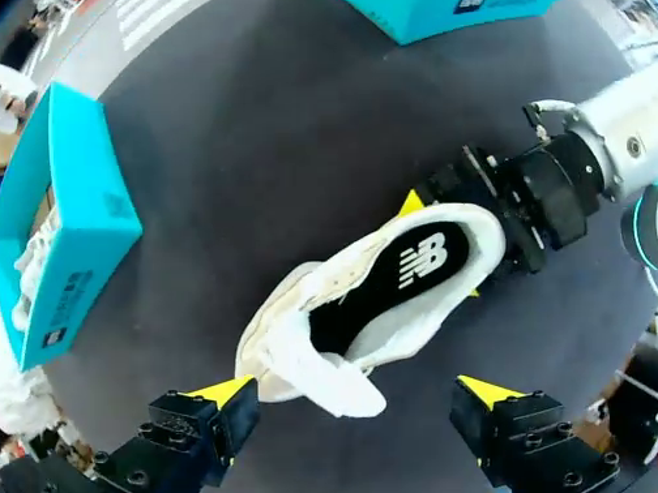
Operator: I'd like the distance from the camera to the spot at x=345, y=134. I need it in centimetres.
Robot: about 29.2 cm
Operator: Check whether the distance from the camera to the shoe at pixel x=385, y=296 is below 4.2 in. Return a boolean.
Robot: false
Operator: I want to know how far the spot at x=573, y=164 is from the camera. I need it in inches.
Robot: about 4.9 in
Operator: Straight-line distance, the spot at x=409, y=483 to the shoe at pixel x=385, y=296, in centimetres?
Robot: about 31.2 cm
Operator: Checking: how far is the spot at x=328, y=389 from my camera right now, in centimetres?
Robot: about 20.2 cm
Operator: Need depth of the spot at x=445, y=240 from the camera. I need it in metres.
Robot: about 0.239 m
